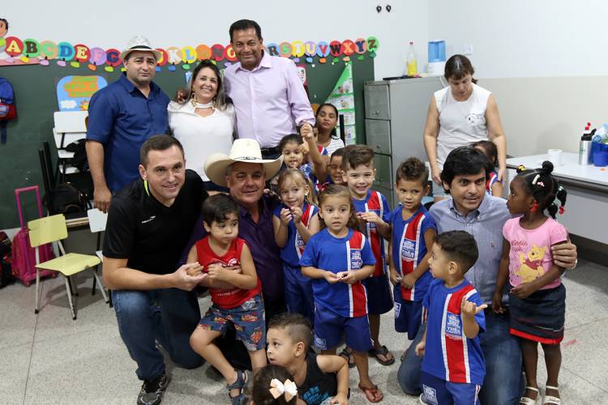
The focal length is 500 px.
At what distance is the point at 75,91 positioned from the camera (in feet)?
14.4

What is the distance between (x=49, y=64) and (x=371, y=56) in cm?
316

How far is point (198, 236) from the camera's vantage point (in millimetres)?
2521

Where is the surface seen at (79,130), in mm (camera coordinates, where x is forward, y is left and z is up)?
(4262, 1906, 608)

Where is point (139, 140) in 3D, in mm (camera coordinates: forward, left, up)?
(3010, 987, 371)

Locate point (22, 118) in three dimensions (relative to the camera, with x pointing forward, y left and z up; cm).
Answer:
(432, 242, 72)

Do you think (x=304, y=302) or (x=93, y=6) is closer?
(x=304, y=302)

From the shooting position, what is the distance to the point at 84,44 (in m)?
4.41

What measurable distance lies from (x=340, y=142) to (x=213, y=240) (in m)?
1.81

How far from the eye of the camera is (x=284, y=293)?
8.80 ft

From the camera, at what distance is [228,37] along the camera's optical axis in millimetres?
4852

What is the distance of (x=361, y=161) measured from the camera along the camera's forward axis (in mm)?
2461

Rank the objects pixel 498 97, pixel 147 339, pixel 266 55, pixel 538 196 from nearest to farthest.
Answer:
1. pixel 538 196
2. pixel 147 339
3. pixel 266 55
4. pixel 498 97

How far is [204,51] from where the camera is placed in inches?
188

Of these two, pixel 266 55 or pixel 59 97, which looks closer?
pixel 266 55

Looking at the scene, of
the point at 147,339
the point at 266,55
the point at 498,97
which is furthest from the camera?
the point at 498,97

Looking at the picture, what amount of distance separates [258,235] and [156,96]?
1.20m

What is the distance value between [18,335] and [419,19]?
482cm

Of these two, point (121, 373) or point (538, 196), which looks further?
point (121, 373)

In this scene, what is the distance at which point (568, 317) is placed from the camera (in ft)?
9.80

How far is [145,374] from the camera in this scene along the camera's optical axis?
7.89 feet

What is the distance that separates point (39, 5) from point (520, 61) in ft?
13.7

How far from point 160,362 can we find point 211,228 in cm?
74
